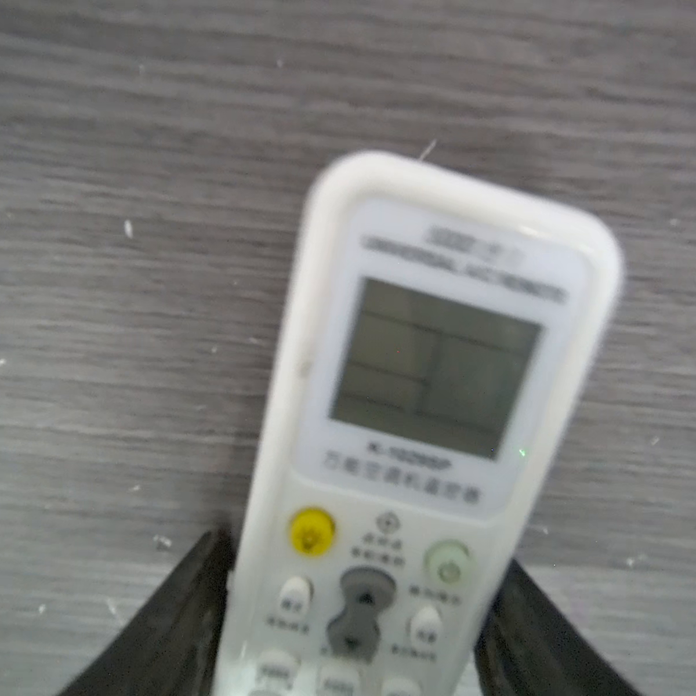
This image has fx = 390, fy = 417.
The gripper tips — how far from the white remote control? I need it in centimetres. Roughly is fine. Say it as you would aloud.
Seven centimetres
